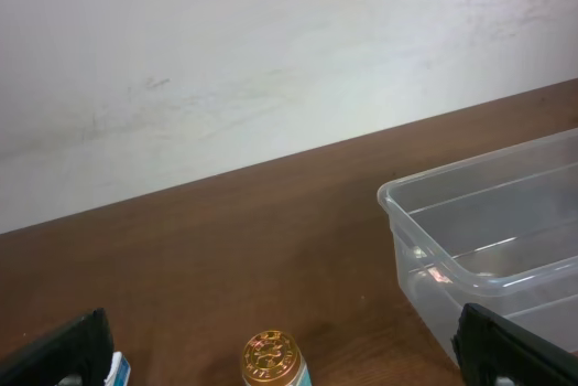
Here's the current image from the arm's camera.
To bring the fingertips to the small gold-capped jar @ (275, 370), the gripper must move 0.7 centimeters to the left, 11.8 centimeters down and 7.9 centimeters forward.
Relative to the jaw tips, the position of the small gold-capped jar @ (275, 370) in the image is lower.
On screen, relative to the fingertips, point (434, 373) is lower.
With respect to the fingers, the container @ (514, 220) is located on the right.
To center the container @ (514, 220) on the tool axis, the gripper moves 21.6 centimeters to the right and 9.5 centimeters down.
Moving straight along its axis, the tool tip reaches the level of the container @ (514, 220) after 22.4 centimeters.
